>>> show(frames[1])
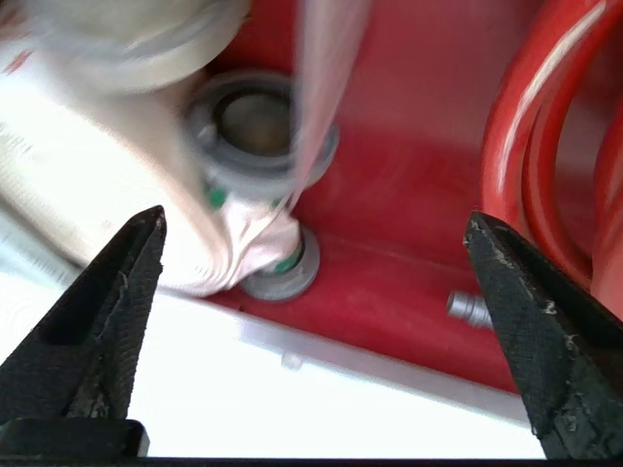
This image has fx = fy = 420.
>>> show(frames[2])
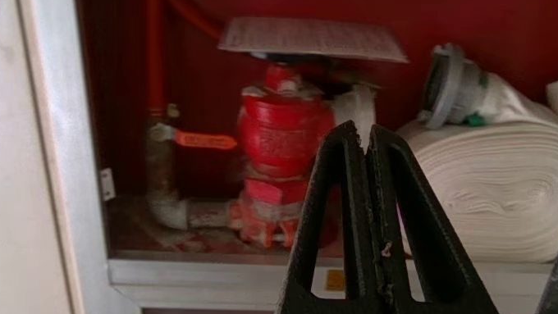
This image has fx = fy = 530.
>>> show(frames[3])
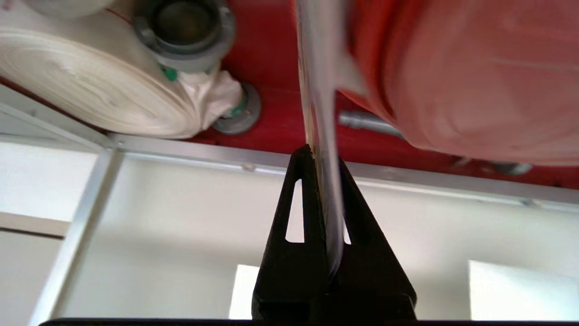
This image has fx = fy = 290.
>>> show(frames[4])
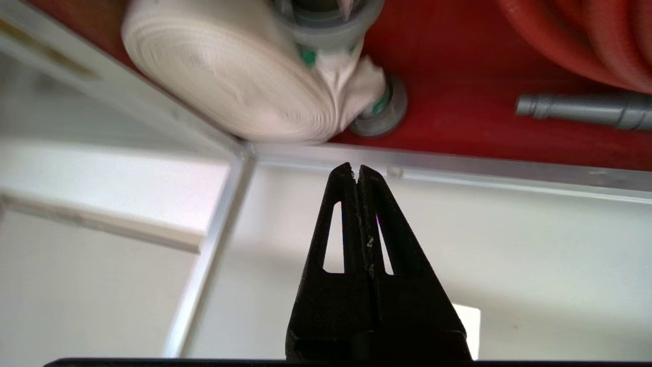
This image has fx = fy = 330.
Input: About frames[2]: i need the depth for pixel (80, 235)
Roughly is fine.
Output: 59 centimetres
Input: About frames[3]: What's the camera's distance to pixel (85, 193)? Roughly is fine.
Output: 49 centimetres
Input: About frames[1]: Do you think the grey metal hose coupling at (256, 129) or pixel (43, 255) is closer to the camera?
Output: the grey metal hose coupling at (256, 129)
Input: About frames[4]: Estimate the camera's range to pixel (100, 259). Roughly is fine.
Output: 69 centimetres
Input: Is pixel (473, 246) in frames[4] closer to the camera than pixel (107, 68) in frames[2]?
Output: yes
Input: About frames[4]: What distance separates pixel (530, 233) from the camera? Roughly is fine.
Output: 39 centimetres
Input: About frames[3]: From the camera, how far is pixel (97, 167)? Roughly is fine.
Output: 50 centimetres
